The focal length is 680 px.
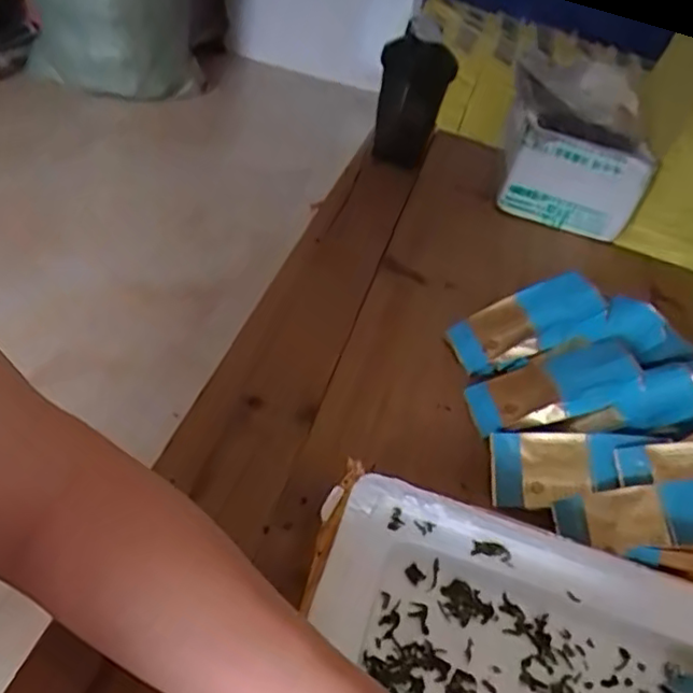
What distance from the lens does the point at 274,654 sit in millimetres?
268

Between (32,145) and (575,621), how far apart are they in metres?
1.87

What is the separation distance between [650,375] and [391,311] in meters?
0.22

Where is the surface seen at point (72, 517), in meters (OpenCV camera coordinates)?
(-0.116, 0.072, 0.289)

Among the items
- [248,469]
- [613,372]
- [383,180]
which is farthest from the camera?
[383,180]

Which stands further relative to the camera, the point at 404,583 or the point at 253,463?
the point at 253,463

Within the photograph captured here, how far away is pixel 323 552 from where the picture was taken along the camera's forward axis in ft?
1.20

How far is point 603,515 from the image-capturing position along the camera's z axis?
44.1 cm

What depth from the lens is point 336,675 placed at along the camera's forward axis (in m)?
0.27

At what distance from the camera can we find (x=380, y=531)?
38.5 centimetres

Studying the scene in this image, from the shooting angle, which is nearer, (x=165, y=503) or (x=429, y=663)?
(x=165, y=503)

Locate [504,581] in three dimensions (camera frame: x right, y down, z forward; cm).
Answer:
(8.9, 13.3, 38.4)

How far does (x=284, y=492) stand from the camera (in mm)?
438

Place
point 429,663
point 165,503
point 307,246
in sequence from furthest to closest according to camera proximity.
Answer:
1. point 307,246
2. point 429,663
3. point 165,503

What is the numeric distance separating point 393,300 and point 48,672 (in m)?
0.40

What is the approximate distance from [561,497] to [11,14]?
2.19 m

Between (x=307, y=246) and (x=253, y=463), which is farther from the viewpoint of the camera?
(x=307, y=246)

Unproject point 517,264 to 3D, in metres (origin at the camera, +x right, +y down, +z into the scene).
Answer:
(0.213, -0.103, 0.848)

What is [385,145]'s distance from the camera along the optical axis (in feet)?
2.71

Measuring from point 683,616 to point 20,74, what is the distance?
2.10 metres

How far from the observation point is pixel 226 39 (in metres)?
2.06

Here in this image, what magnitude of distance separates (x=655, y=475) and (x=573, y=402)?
80 mm

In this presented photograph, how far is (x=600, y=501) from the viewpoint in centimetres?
44.5
